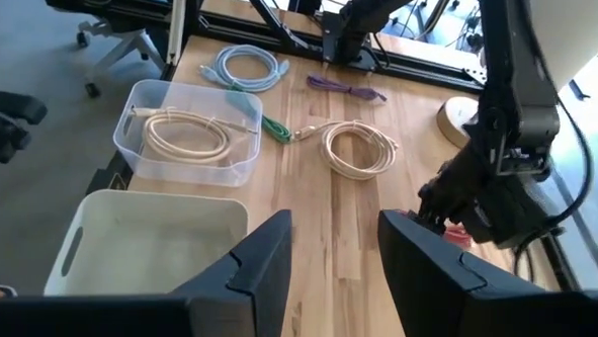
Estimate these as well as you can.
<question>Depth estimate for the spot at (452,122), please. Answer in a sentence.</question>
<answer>It's 693 mm away.</answer>
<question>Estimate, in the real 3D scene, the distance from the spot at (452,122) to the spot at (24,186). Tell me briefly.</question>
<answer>About 1546 mm, straight-line.</answer>
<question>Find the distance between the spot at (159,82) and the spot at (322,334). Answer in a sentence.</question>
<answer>I get 447 mm.</answer>
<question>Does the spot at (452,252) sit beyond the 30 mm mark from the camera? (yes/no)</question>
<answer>yes</answer>
